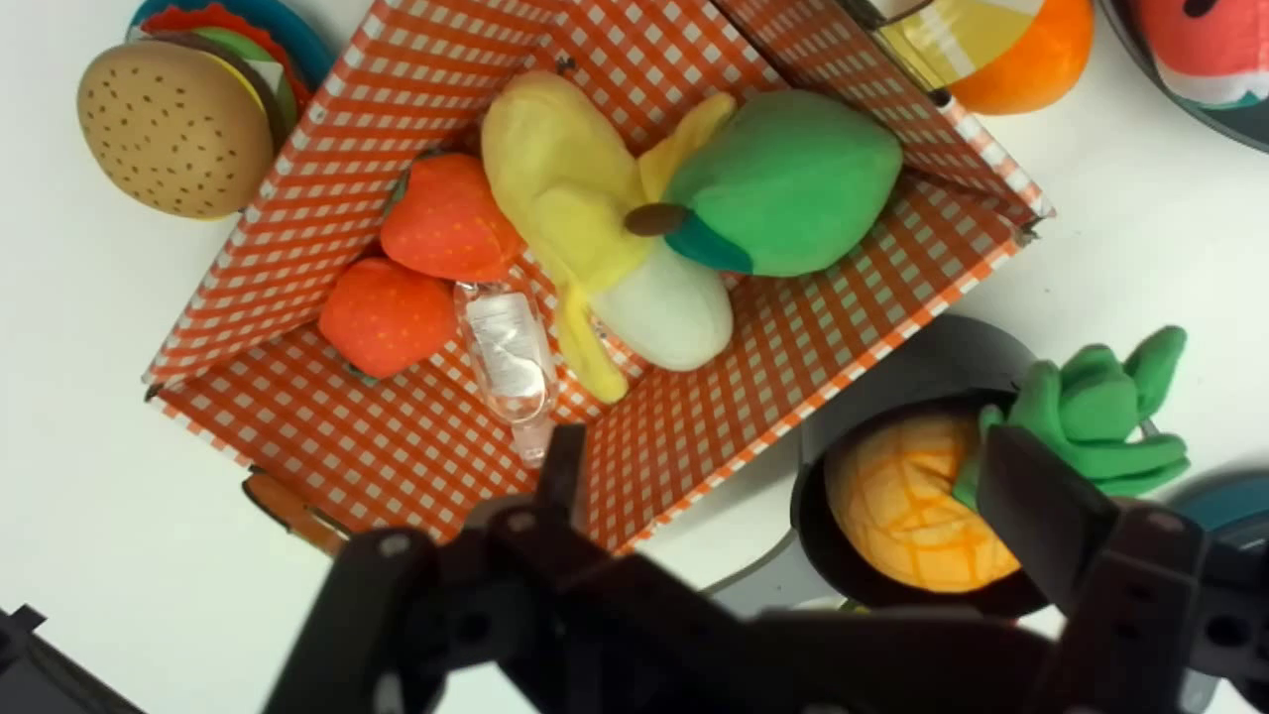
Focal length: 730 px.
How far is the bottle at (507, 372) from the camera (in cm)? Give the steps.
Real size ≈ 3.7 cm
Edges: (477, 382), (551, 358)
Size in the image = √((551 - 477)² + (382 - 358)²) = 78 px
Distance from the camera = focal length × real size / size in the image = 730 × 3.7 / 78 = 34.6 cm
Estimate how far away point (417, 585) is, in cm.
10.1
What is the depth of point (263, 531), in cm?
43.6
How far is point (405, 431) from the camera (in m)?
0.329
